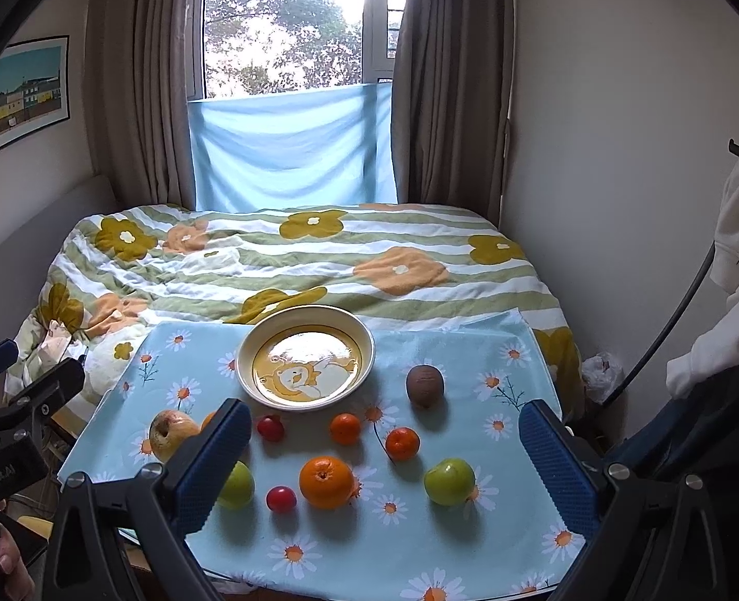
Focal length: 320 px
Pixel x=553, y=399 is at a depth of 14.4 inches.
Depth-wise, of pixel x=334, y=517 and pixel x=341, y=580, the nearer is pixel x=341, y=580.
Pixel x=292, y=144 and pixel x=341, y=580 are 67.2 inches apart.
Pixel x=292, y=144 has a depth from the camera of 58.3 inches.
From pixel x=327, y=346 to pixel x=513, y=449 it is 11.9 inches.
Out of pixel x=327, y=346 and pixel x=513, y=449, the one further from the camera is pixel x=327, y=346.
